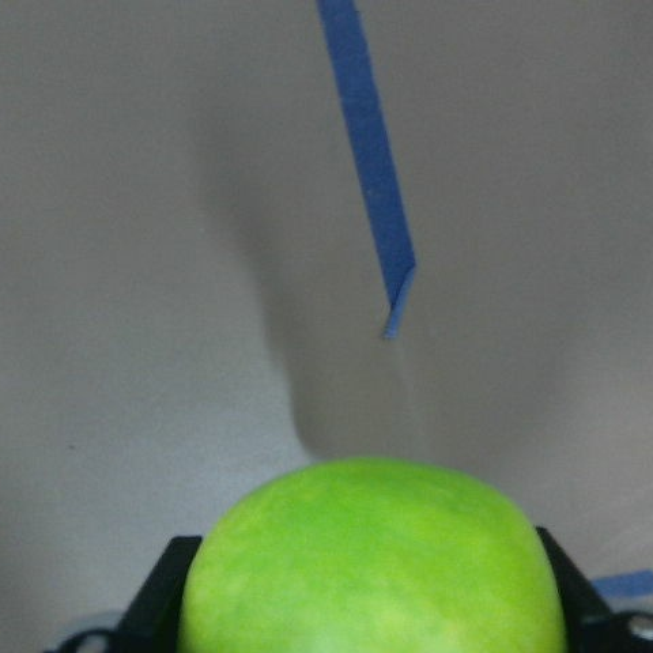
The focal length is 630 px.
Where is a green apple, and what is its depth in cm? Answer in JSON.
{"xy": [357, 554], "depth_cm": 11.7}
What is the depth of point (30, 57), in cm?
16.9
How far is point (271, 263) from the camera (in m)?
0.179
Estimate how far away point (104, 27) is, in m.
0.164
